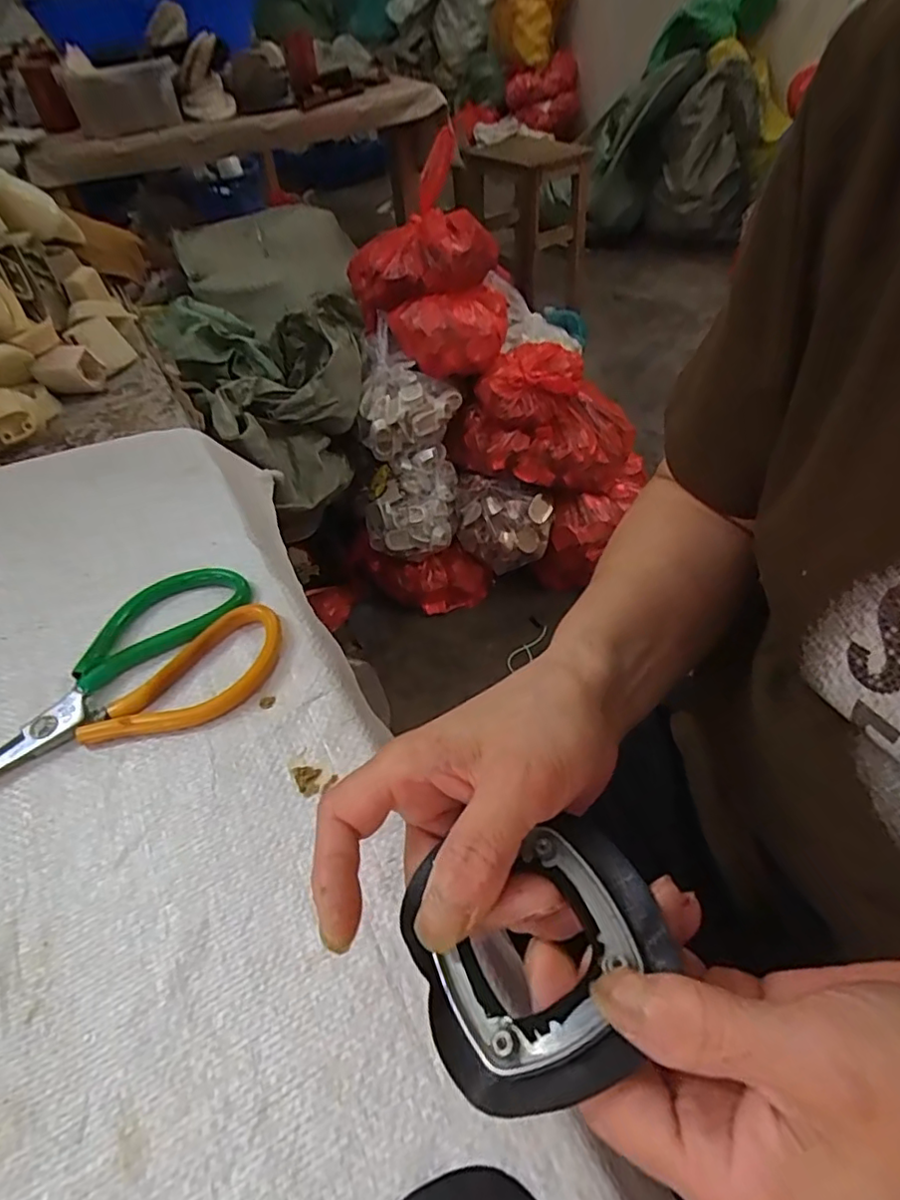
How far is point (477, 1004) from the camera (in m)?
0.175
